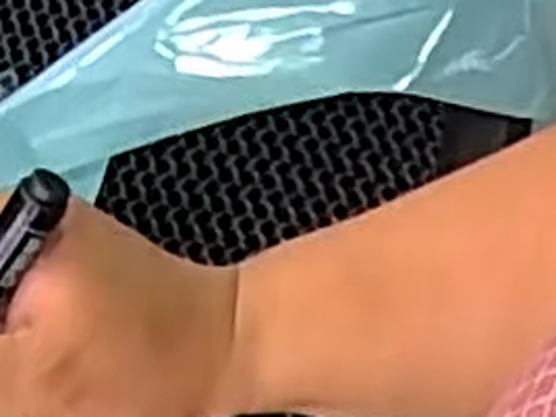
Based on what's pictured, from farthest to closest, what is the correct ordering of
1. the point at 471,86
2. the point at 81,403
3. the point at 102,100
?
the point at 471,86 > the point at 102,100 > the point at 81,403

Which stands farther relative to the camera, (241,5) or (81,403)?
(241,5)

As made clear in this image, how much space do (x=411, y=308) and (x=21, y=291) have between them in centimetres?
11.6

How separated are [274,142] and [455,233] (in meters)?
0.131

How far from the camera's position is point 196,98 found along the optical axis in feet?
1.630

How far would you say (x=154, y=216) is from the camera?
50.4 cm

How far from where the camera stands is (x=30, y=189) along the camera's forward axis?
1.244 ft

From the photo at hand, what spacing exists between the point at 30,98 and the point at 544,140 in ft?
0.609

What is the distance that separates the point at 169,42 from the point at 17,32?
0.250ft

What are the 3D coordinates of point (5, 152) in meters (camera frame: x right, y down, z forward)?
(-0.099, -0.020, 0.482)

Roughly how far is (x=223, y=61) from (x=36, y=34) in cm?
9.0

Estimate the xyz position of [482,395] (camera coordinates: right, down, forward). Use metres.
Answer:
(0.062, 0.056, 0.410)

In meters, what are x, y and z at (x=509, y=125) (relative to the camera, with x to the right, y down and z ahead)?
(0.095, -0.034, 0.557)

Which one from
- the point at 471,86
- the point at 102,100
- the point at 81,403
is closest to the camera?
the point at 81,403

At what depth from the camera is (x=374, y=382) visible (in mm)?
410

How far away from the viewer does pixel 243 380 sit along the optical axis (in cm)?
40.7

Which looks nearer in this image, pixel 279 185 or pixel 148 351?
pixel 148 351

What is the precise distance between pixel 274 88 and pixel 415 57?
0.204 feet

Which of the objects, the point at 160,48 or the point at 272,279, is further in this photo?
the point at 160,48

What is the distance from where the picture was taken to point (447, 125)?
1.790 ft

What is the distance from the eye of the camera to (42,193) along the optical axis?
378mm

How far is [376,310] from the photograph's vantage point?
40.5 cm

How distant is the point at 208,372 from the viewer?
0.400 meters
